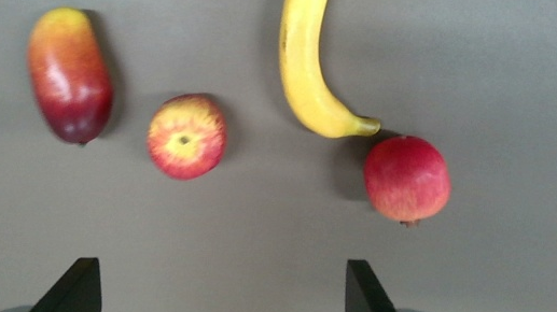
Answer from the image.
How much more must the gripper move forward for its fingers to be level with the banana @ 306,44? A rough figure will do.
=> About 20 centimeters.
What is the lateral distance, with direction, from the gripper tips to the banana @ 306,44? A rough figure will do.
=> 6 centimeters to the right.
Across and up/down, how far is the apple @ 186,137 from where the TCP is pointing? A rough figure will do.
=> 4 centimeters to the left, 3 centimeters up.
